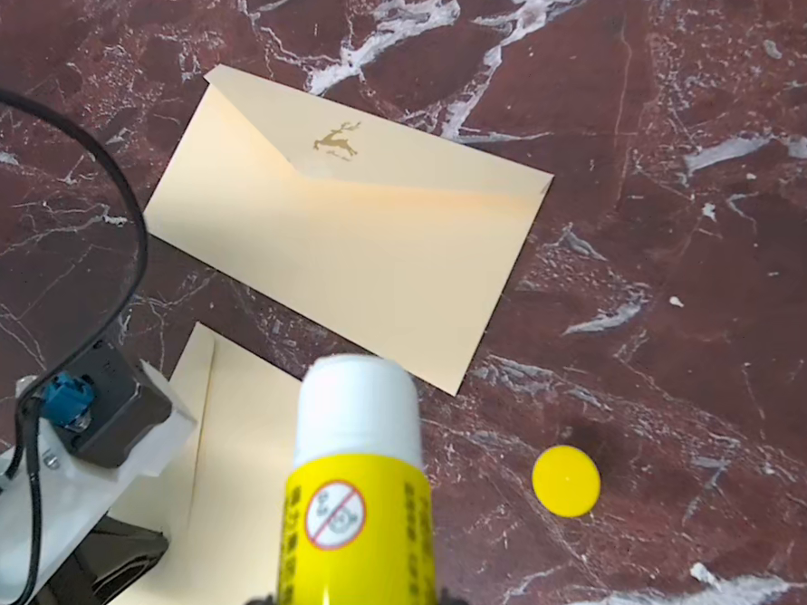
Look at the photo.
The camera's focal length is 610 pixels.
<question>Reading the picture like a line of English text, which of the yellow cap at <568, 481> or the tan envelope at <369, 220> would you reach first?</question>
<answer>The tan envelope.</answer>
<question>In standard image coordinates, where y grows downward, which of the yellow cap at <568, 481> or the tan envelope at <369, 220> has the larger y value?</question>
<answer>The yellow cap.</answer>
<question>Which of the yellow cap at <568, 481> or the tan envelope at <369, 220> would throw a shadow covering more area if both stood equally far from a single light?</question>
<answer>The tan envelope.</answer>
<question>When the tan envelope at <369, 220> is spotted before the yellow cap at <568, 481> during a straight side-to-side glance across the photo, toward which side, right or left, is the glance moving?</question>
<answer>Right.</answer>
